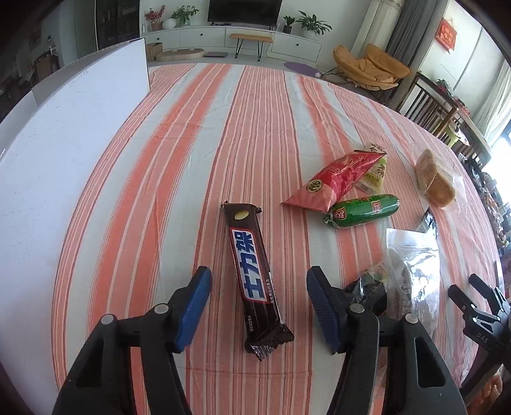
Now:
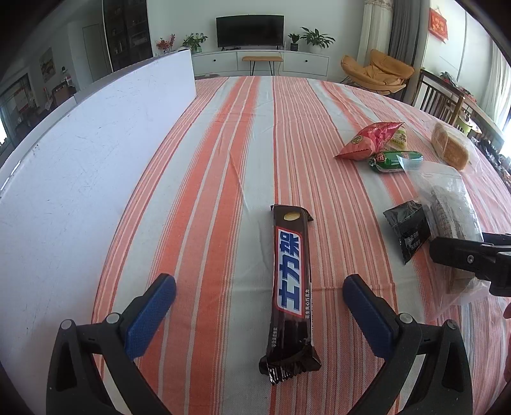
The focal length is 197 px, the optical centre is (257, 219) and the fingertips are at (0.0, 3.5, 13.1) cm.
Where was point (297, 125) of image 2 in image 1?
[248, 146]
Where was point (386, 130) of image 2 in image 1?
[359, 167]
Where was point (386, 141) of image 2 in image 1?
[356, 181]
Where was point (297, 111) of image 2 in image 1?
[255, 122]
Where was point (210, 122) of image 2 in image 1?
[149, 137]
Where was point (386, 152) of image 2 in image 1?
[350, 202]
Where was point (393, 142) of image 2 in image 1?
[367, 177]
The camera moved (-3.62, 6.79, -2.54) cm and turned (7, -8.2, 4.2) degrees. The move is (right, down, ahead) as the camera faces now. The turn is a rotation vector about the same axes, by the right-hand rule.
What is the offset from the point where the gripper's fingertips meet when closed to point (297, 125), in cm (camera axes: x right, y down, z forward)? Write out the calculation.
Match in image 1: (248, 146)
Lens distortion: too large to triangulate
Estimated depth ≈ 22.4 cm
Right of the camera ≈ 5.0 cm
Down from the camera ≈ -11.7 cm
From the fingertips = (right, down, depth) − fingertips = (5.0, -11.7, 22.4) − (0.0, 3.5, 13.1) = (5.0, -15.2, 9.3) cm
Between the fingers? no
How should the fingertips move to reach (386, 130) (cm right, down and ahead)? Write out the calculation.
Match in image 1: (359, 167)
Lens distortion: too large to triangulate
Estimated depth ≈ 17.7 cm
Right of the camera ≈ 15.0 cm
Down from the camera ≈ -10.4 cm
From the fingertips = (right, down, depth) − fingertips = (15.0, -10.4, 17.7) − (0.0, 3.5, 13.1) = (15.0, -13.9, 4.6) cm
Between the fingers? no
